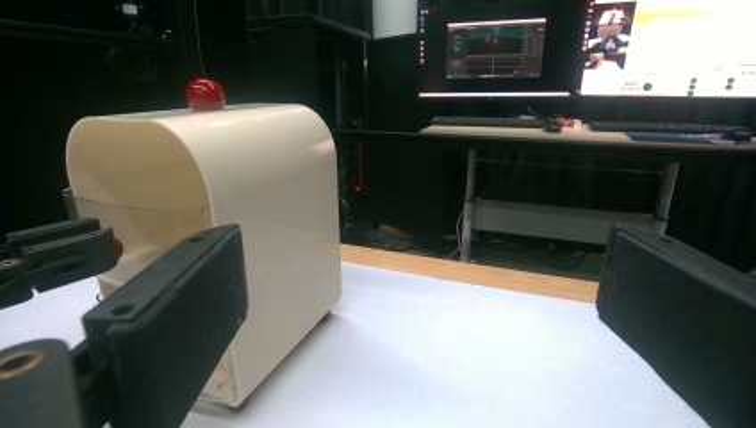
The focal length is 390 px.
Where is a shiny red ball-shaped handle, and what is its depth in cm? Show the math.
Location: (205, 93)
Opposite edges: (186, 94), (223, 94)
Span in the image = 223 - 186 = 37 px
True span ~ 2.5 cm
Distance = focal length * true span / span in the image = 390 * 2.5 / 37 = 26.4 cm
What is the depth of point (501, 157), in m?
2.022
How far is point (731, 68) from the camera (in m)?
1.318
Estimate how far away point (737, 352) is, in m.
0.062
